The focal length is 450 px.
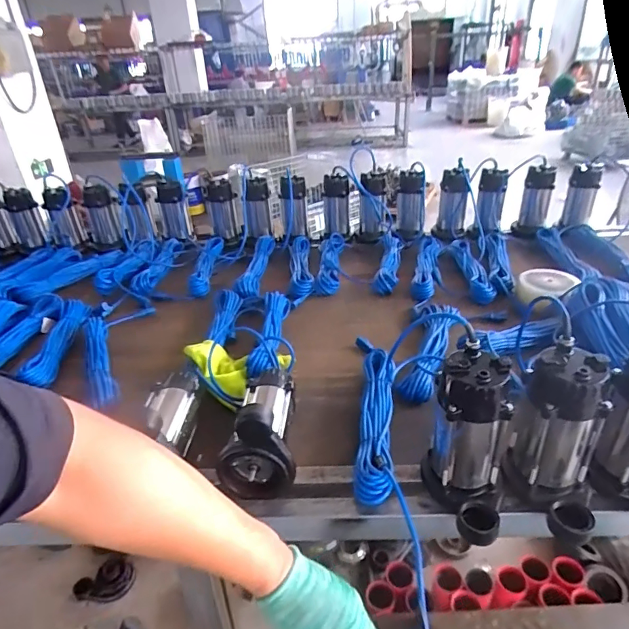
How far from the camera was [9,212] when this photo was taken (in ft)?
4.99

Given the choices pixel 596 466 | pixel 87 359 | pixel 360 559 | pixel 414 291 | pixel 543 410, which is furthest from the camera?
pixel 360 559

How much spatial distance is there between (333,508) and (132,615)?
1.01 metres

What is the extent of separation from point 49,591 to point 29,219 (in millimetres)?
1184

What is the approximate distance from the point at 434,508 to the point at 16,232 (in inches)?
63.13

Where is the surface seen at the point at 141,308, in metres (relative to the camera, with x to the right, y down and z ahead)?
(-0.468, -0.016, 1.221)

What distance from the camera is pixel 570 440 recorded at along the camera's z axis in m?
0.66

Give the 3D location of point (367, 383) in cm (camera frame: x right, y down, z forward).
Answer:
(10.5, 13.9, 89.8)

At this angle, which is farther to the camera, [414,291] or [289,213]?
[289,213]

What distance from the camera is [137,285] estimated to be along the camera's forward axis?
127.6 centimetres

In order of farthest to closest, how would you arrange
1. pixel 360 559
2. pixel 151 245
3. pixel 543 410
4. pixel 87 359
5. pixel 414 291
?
pixel 151 245
pixel 360 559
pixel 414 291
pixel 87 359
pixel 543 410

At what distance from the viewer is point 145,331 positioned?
1.17 m

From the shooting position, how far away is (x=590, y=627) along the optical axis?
536 mm

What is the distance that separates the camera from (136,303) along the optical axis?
1275 mm

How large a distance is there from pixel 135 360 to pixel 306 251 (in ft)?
2.11

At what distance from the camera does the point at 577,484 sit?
0.66 m

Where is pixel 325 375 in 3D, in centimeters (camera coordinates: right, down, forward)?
(2.4, 13.3, 97.9)

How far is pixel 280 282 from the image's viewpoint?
152.1 cm

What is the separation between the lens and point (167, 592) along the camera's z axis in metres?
1.34

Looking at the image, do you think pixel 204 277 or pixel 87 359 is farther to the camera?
pixel 204 277

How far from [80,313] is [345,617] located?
3.418 feet

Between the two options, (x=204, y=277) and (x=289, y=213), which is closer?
(x=204, y=277)

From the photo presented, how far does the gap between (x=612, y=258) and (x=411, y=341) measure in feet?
2.19
